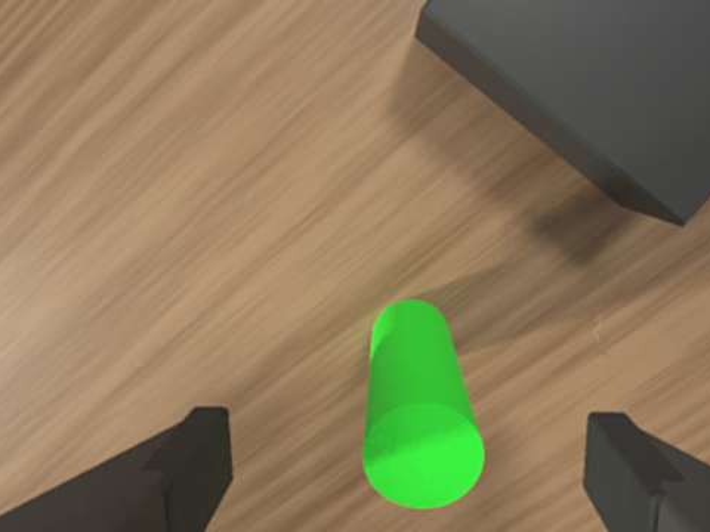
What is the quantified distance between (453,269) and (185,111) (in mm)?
72

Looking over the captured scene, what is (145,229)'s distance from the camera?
12.7cm

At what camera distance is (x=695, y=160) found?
3.47 inches

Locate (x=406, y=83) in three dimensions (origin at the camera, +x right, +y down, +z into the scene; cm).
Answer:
(1.1, -4.0, 11.4)

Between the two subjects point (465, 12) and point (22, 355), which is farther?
point (22, 355)

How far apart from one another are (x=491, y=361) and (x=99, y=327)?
0.325 ft

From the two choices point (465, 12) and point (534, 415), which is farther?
point (534, 415)

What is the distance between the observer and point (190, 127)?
0.393 ft

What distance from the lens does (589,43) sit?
0.085 meters

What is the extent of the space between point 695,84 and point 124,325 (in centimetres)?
13.3

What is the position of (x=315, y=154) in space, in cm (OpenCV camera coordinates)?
(-0.9, -2.6, 11.9)

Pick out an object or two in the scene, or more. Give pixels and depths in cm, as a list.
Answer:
- cylinder (417, 411): 7.9 cm

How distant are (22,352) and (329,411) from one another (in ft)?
0.263

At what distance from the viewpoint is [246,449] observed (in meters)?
0.140

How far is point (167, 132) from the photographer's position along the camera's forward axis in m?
0.120

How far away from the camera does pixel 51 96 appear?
12.0cm

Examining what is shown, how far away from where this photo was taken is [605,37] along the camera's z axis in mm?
84

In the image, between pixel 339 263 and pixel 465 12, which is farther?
pixel 339 263
